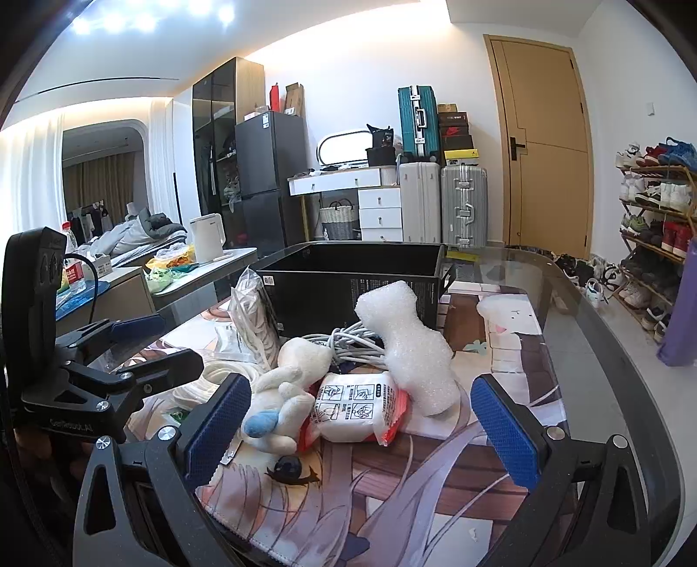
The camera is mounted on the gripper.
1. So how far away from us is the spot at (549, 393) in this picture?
0.17m
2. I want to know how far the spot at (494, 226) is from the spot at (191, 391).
2.51m
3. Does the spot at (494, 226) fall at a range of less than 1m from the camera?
No
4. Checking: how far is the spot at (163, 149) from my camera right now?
2.34m
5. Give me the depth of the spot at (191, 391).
0.15m
